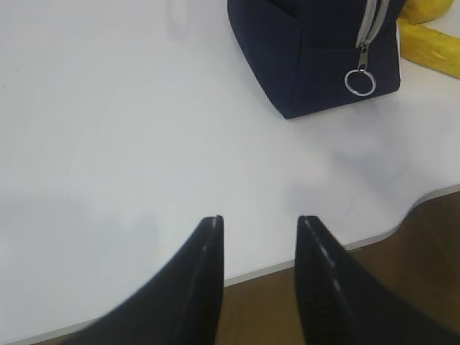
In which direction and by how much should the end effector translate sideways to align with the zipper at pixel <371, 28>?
right 10.1 centimeters
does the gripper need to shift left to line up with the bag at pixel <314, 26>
no
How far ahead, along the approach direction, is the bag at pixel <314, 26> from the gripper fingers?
about 25.3 centimeters
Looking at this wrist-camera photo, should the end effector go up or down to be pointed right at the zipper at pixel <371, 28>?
up
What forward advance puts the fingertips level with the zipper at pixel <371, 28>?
about 26.0 centimeters
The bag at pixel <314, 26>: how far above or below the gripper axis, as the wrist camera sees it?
up 4.8 centimeters
